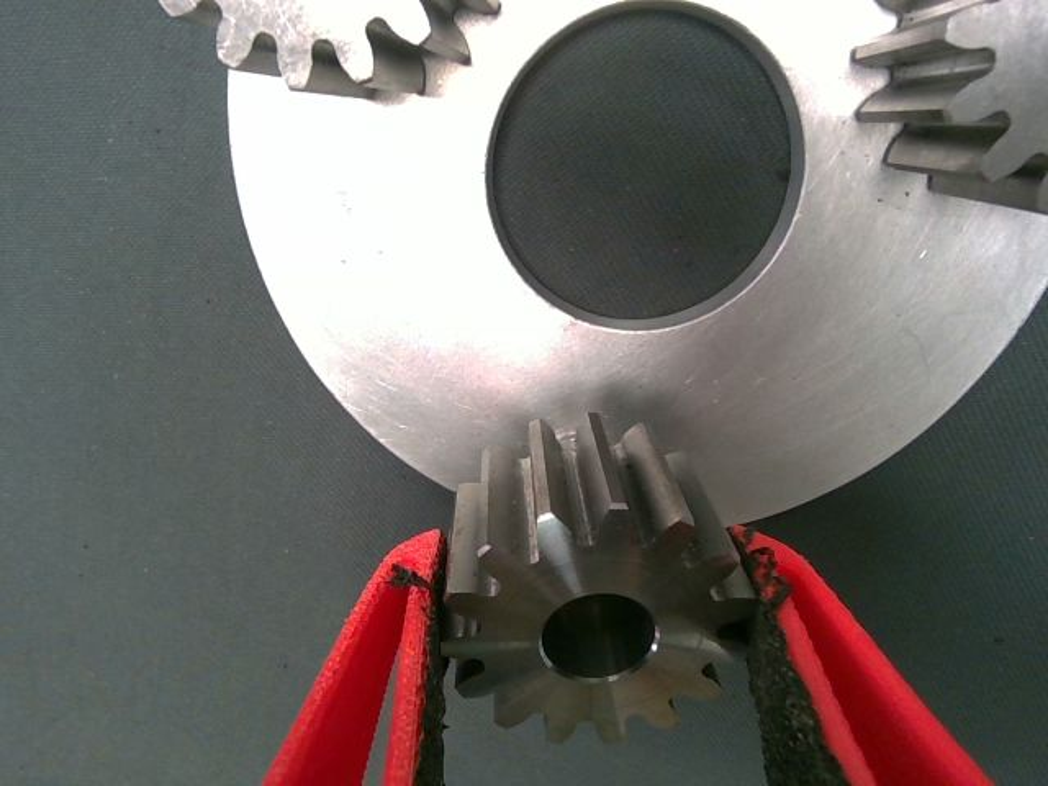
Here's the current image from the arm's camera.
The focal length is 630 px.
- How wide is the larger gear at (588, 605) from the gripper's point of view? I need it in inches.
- I'd say 1.5 in.
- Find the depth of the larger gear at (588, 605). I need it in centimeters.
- Maybe 8.7 cm.
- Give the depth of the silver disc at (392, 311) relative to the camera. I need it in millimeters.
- About 116 mm from the camera.
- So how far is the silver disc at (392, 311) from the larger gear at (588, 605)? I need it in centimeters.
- Looks like 6.3 cm.
